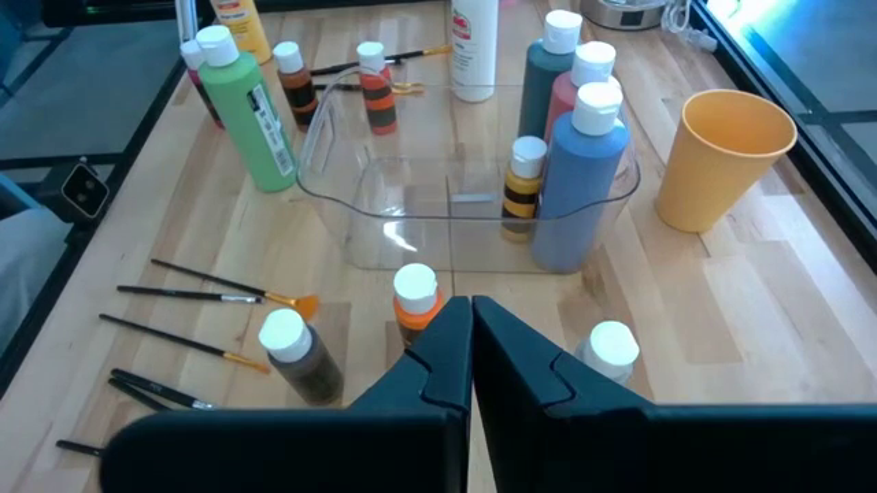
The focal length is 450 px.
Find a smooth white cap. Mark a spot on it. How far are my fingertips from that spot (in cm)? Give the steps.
Where the fingertips would meet: at (480, 318), depth: about 10.9 cm
Smooth white cap: at (415, 285), depth: about 27.7 cm
Forward = object depth - fingertip depth = 27.7 - 10.9 = 16.8 cm
Right of the fingertips: about -2.4 cm
Down from the fingertips: about 0.8 cm
Straight-line distance = sqrt(forward^2 + right^2 + down^2) = sqrt(16.8^2 + (-2.4)^2 + 0.8^2) = 17.0 cm
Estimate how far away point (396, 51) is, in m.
0.627
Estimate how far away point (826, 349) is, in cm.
33.7
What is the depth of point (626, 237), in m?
0.412
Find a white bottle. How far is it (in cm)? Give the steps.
Location: (470, 28)
Opposite edges: (452, 51), (496, 51)
Size in pixels = 496 - 452 = 44 px
Real size: about 4.9 cm
Distance = focal length * real size / size in pixels = 450 * 4.9 / 44 = 50.1 cm
